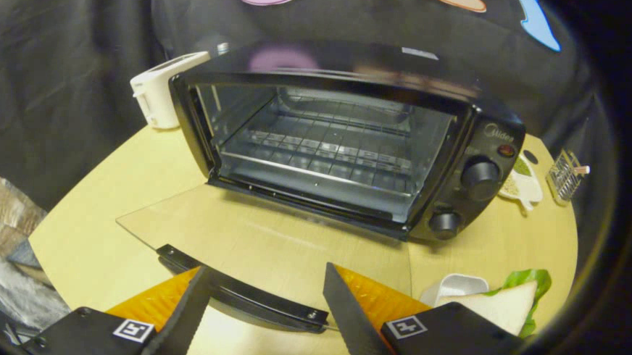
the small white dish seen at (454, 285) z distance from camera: 211 mm
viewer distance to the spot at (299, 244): 277 mm
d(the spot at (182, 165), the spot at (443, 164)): 404 mm
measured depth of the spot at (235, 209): 312 mm
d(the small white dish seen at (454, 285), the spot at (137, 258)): 414 mm
